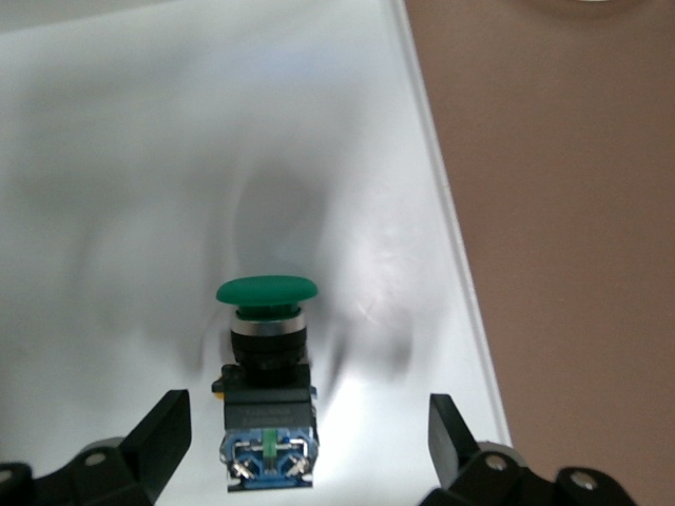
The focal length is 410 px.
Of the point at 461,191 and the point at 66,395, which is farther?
the point at 461,191

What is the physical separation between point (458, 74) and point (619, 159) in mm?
119

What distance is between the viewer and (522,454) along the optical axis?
265 millimetres

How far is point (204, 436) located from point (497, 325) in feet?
0.603

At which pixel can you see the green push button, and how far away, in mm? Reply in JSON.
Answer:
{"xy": [266, 380], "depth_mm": 153}

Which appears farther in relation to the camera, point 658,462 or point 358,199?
point 658,462

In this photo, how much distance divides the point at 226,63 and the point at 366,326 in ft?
0.436

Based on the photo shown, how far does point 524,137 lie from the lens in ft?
0.844

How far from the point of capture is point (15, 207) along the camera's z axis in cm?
17.4

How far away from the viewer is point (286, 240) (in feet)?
0.600

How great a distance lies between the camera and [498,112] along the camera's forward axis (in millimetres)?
255

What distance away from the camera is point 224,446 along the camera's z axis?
0.151 m

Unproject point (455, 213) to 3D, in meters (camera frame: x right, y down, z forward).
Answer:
(0.072, -0.026, 0.254)

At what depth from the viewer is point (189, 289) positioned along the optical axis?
18.0cm

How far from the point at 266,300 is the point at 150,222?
0.228ft

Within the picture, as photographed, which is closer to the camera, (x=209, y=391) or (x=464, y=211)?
(x=209, y=391)

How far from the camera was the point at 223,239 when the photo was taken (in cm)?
18.1

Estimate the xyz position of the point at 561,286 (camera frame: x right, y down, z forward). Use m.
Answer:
(0.144, 0.021, 0.263)
